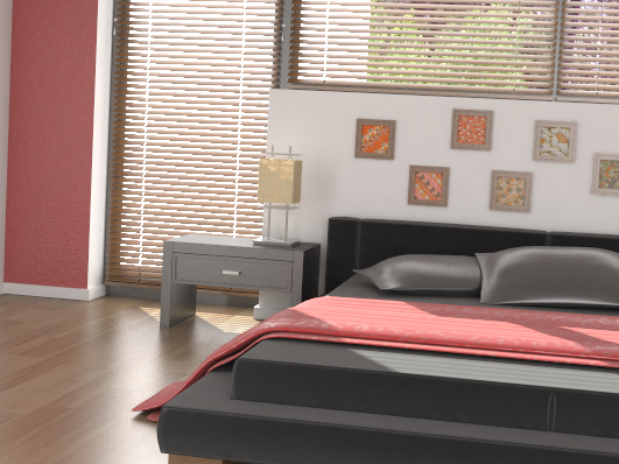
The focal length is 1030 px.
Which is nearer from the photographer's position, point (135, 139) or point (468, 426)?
point (468, 426)

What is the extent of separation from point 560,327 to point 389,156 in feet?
6.09

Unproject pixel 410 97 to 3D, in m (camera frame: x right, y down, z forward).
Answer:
(0.51, -0.68, 5.17)

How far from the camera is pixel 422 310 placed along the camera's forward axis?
3888 millimetres

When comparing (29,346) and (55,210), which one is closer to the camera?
(29,346)

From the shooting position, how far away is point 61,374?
13.3ft

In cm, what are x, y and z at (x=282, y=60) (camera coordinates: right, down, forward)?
(-15, -94, 561)

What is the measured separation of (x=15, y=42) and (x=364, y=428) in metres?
3.72

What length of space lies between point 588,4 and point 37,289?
3329 mm

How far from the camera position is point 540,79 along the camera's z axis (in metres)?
5.29

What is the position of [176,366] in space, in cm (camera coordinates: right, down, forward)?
(-54, 55, 427)

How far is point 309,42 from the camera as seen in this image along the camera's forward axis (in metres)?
5.54

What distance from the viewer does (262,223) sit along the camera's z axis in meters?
5.39

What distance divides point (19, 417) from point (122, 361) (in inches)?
35.0

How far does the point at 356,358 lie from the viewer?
3.13 meters

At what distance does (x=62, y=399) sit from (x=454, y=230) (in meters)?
2.13

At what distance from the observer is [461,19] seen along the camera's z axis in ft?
17.6

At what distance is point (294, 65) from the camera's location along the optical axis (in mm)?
5583

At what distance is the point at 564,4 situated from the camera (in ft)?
17.2

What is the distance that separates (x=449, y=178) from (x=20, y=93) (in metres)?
2.41

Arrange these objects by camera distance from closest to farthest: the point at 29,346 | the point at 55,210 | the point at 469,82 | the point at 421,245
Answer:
the point at 29,346 < the point at 421,245 < the point at 469,82 < the point at 55,210

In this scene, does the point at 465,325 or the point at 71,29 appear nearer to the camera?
the point at 465,325

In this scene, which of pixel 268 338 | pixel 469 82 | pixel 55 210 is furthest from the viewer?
pixel 55 210
